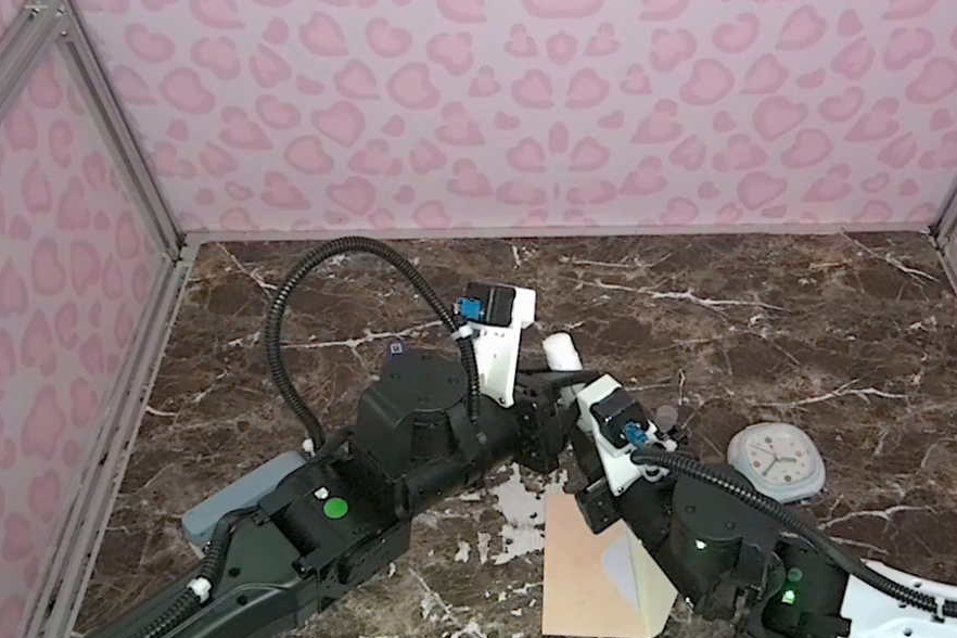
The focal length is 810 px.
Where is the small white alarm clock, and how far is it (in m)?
(782, 463), 0.952 m
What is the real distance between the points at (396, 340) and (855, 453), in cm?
60.1
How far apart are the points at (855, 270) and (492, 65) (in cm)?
60.1
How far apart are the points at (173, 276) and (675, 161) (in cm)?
77.2
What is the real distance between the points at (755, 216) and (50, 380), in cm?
100.4
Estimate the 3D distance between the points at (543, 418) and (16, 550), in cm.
68.9
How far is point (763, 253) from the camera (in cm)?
120.7
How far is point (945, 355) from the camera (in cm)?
108.7
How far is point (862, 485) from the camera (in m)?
0.964
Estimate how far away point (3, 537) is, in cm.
89.1
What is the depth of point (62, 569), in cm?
95.8
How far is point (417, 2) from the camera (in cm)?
98.7
